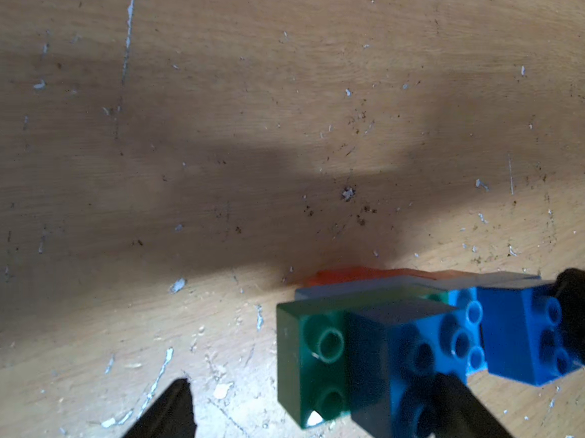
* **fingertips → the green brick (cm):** 1.2
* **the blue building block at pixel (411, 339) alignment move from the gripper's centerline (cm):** right 2.6 and up 2.2
